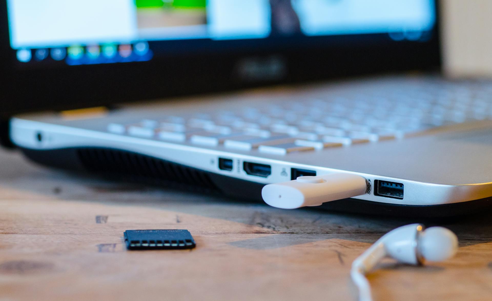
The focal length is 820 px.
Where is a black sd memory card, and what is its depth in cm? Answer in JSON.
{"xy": [158, 239], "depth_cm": 28.8}
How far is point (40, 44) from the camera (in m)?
0.440
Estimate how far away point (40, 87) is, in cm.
44.8
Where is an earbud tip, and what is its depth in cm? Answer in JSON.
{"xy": [438, 244], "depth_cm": 25.9}
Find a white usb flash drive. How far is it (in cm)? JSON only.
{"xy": [313, 190], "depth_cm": 28.2}
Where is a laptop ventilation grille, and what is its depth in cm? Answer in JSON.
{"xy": [142, 167], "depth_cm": 36.7}
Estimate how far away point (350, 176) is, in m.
0.294
